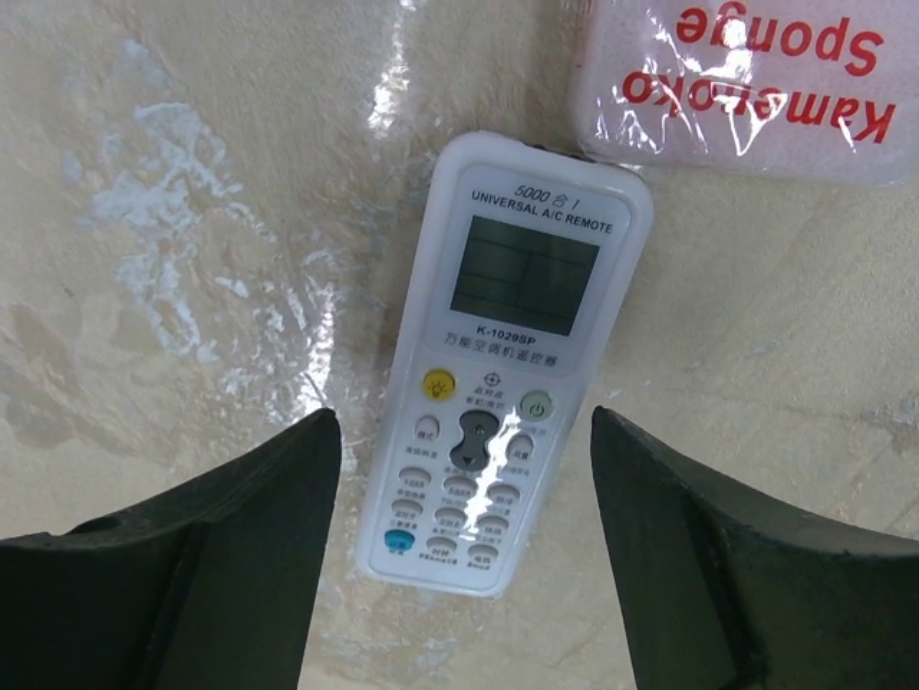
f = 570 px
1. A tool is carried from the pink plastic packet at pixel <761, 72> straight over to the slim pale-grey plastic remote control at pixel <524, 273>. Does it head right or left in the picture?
left
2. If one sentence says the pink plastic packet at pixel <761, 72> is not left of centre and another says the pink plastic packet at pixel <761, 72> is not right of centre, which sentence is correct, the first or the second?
the first
